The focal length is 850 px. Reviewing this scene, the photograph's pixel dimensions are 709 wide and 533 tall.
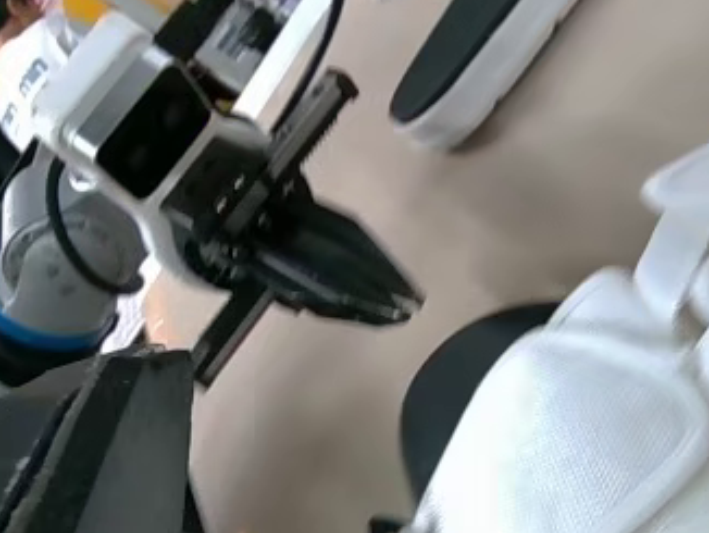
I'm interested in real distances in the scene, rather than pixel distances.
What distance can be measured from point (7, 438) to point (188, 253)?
0.732ft

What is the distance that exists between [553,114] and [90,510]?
1.071ft

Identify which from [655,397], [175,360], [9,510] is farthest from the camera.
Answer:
[655,397]

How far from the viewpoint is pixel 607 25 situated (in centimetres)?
36.4

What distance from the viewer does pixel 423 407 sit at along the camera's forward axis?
299 mm

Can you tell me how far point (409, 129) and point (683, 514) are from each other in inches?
11.08

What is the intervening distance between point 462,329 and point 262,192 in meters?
0.09

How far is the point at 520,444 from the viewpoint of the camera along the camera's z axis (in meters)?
0.19

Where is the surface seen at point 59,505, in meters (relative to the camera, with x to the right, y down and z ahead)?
(-0.022, 0.018, 0.065)

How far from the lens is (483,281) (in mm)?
335

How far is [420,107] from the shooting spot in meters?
0.40

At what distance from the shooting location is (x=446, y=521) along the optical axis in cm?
20.2

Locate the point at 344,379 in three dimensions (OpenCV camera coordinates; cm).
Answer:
(-0.4, 5.0, 37.9)

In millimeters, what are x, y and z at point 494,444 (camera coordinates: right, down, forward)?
(33, 42, 199)

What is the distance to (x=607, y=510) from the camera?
0.518 feet

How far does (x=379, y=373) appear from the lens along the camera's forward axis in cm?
35.9

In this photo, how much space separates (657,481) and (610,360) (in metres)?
0.04

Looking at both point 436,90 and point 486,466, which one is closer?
point 486,466

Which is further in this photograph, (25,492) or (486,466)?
(486,466)

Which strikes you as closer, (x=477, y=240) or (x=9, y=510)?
(x=9, y=510)

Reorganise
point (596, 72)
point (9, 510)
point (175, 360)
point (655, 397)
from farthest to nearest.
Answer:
point (596, 72) → point (655, 397) → point (175, 360) → point (9, 510)

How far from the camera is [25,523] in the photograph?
6.2 centimetres

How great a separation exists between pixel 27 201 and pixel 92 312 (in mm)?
56
